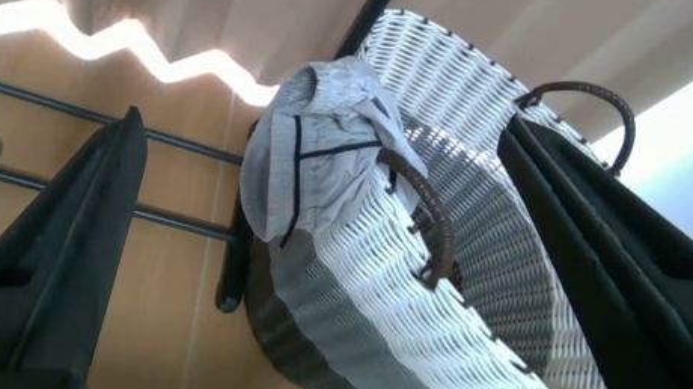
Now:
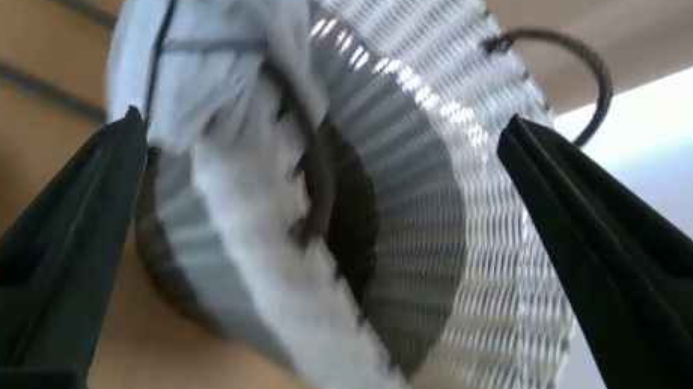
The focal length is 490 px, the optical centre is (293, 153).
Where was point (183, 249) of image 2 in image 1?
[307, 323]
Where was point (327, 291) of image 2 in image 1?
[462, 321]
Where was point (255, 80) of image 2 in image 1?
[374, 168]
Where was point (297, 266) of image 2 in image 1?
[430, 304]
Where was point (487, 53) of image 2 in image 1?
[522, 107]
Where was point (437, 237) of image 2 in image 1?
[518, 270]
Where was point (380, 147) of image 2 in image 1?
[446, 202]
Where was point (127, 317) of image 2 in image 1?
out of view
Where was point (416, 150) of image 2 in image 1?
[480, 198]
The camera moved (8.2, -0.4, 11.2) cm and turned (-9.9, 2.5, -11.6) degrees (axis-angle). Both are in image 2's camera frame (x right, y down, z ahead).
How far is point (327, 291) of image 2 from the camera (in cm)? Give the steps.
In image 1: (462, 321)
Lens distortion: small
Corrected for the turn = (462, 321) rotated by (9.9, -2.5, 11.6) degrees = (405, 256)
Disparity in x = 405 - 327 = 78 px
Pixels from centre = 405 - 293 = 112 px
Depth = (focal length * move right - pixels from centre * move ahead) / disparity = (490 * 8.2 - 112 * 11.2) / 78 = (4018 - 1254.4) / 78 = 2763.6 / 78 = 35.4 cm
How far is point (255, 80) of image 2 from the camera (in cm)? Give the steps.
In image 1: (374, 168)
Lens distortion: small
Corrected for the turn = (374, 168) rotated by (9.9, -2.5, 11.6) degrees = (357, 98)
Disparity in x = 357 - 255 = 102 px
Pixels from centre = 357 - 293 = 64 px
Depth = (focal length * move right - pixels from centre * move ahead) / disparity = (490 * 8.2 - 64 * 11.2) / 102 = (4018 - 716.8) / 102 = 3301.2 / 102 = 32.4 cm
